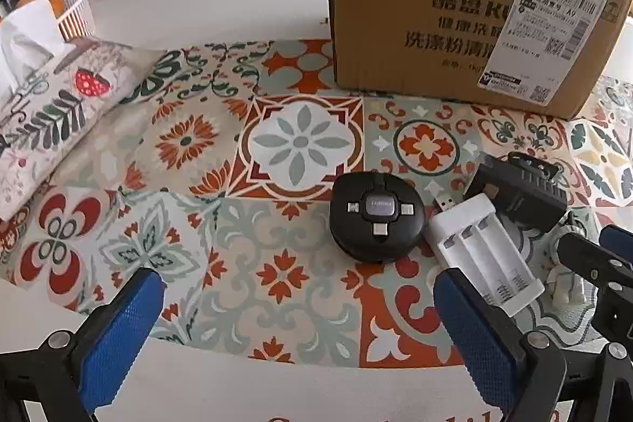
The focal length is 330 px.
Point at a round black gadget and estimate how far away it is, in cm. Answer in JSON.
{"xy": [376, 222], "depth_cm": 17.0}
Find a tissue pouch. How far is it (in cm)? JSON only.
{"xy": [49, 114], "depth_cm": 22.9}
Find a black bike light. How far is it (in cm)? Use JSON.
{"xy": [513, 190], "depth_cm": 17.3}
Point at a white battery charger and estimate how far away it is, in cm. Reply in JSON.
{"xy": [485, 255], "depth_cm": 16.9}
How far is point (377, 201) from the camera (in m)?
0.176
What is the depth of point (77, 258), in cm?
20.1
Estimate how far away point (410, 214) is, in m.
0.172
